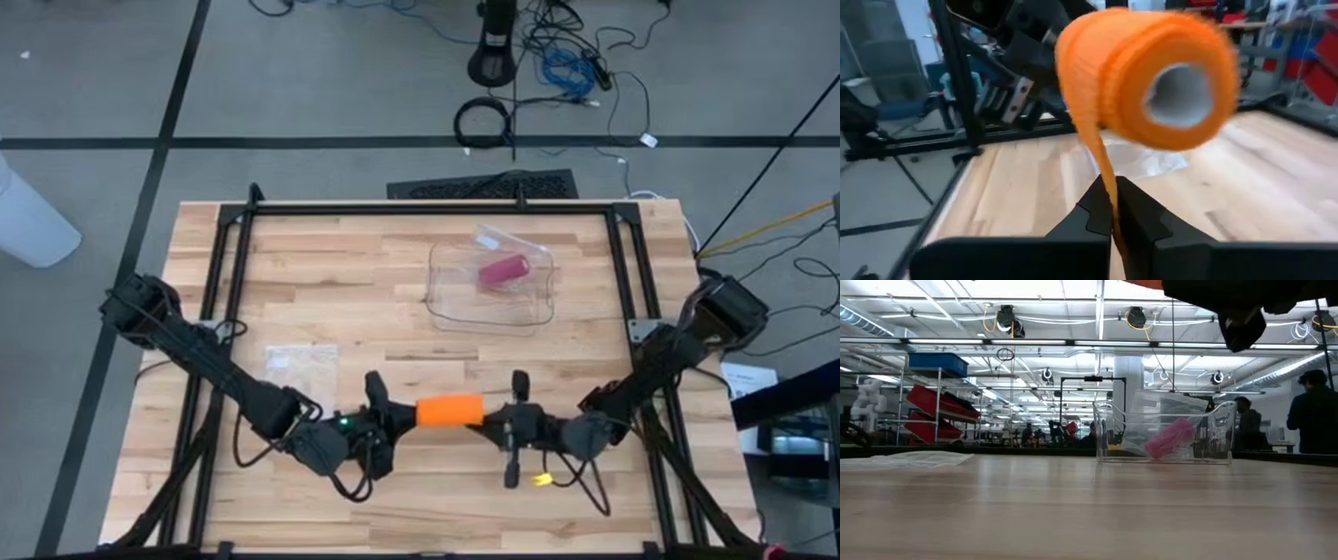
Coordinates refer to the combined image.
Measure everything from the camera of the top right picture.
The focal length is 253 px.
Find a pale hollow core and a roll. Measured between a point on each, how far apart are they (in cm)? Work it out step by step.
Pale hollow core: pixel (1178, 95), depth ≈ 7.5 cm
Roll: pixel (1143, 78), depth ≈ 6.9 cm
Offset in the image plane ≈ 1.2 cm
Depth offset = 7.5 − 6.9 = 0.6 cm
Distance = √(offset in the image plane² + depth offset²) = √(1.2² + 0.6²) = 1.3 cm
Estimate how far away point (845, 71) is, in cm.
289.1
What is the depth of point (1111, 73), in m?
0.070
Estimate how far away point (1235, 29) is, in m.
3.440
